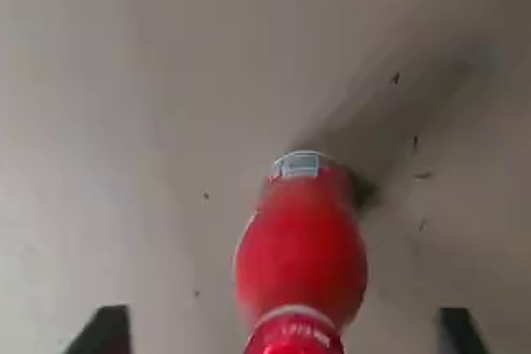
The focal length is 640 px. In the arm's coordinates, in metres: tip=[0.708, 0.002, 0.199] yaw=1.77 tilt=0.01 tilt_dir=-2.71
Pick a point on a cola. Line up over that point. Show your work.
Cola: pixel (300, 288)
Spot straight below the gripper: (300, 232)
Error right in the image ≈ 0.001 m
Error up in the image ≈ -0.010 m
Image right, in the arm's axes = (cos(yaw), sin(yaw)) = (cos(1.77), sin(1.77)) = (-0.198, 0.980)
Image up, in the arm's axes = (-sin(yaw), cos(yaw)) = (-0.980, -0.198)
Move = error right × image right + error up × image up = 0.001 × (-0.198, 0.980) + (-0.010) × (-0.980, -0.198) = (0.010, 0.003) m
Goal = tip + move = (0.708, 0.002) + (0.010, 0.003) = (0.718, 0.005) m
Distance to move = √(0.010² + 0.003²) = 0.010 m
Lined up to begin with (within 0.02 m)? 0.010 < 0.02, so yes
